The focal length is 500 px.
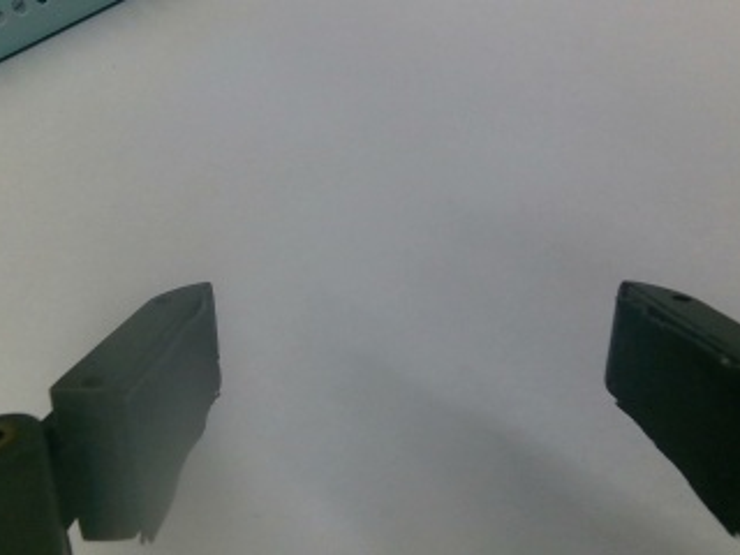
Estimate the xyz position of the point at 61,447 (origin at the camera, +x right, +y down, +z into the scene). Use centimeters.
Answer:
(-4.0, 2.2, 6.4)

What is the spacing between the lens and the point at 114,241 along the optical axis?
8.07 inches

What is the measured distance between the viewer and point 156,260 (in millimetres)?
195

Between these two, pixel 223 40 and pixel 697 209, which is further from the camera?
pixel 223 40

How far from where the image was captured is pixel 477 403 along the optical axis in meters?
0.144

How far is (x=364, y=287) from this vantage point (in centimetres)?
17.4

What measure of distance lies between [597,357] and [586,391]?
1.2cm

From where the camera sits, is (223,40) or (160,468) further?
(223,40)

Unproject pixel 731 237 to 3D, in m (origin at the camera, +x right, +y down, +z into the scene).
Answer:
(0.120, -0.013, 0.167)

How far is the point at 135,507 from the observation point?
0.068 meters

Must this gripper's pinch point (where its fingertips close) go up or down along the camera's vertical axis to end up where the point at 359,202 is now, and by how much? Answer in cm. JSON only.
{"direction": "up", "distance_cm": 3.6}

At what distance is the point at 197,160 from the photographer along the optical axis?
23.0 centimetres

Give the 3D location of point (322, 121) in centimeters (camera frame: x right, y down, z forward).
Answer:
(-2.2, -7.3, 23.6)

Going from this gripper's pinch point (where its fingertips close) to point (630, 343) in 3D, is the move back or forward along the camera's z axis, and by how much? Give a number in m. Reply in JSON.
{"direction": "back", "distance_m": 0.023}

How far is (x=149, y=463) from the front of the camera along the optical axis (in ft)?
0.229

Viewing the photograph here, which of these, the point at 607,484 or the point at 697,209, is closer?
the point at 607,484

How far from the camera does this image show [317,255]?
0.186 meters

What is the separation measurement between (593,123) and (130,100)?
0.767 feet

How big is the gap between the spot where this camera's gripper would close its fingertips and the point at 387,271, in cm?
6.5

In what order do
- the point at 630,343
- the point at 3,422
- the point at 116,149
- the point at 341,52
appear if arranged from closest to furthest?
the point at 3,422
the point at 630,343
the point at 116,149
the point at 341,52

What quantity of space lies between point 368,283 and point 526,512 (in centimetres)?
8.5

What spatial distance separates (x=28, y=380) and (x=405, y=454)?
0.130 m

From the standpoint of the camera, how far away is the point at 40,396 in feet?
0.539

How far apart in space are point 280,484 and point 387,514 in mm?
30

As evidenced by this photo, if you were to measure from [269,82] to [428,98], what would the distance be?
87 mm

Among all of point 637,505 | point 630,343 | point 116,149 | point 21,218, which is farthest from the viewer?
point 116,149

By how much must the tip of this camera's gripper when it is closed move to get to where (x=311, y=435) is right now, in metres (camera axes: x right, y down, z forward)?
(-0.025, 0.039, 0.032)
